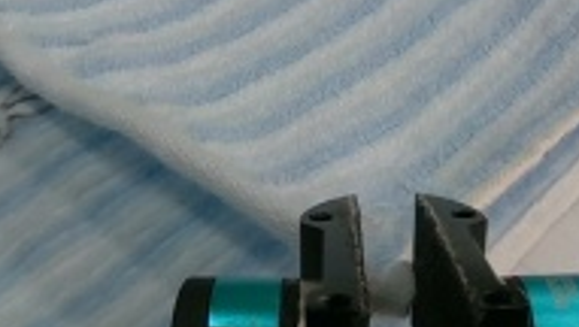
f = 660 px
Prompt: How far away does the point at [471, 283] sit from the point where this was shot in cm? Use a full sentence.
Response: The estimated depth of the point at [471, 283] from the camera is 7.6 cm.

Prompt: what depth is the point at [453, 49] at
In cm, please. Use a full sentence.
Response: Along the camera's viewing axis, the point at [453, 49] is 20.3 cm out.

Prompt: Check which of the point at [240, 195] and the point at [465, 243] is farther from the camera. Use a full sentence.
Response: Seen from the camera, of the point at [240, 195] and the point at [465, 243] the further one is the point at [240, 195].

